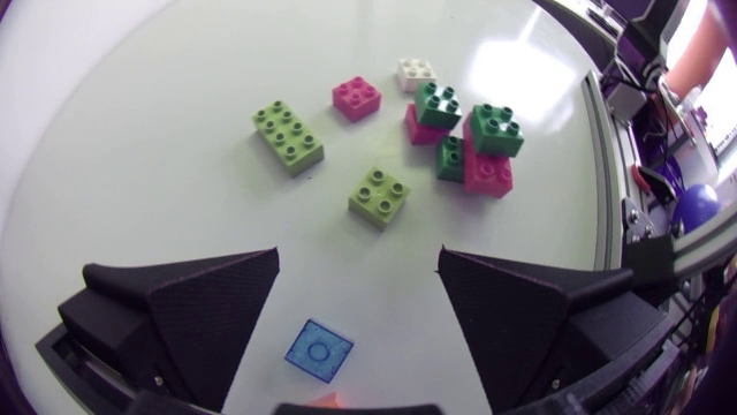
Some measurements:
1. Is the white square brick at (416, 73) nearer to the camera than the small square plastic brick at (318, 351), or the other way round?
Going with the small square plastic brick.
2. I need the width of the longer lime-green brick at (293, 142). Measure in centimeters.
Just about 3.0 cm.
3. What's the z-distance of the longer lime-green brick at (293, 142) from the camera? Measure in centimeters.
It's 19.0 cm away.
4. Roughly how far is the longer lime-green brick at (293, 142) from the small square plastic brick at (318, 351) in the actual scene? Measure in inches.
They're about 5.7 in apart.
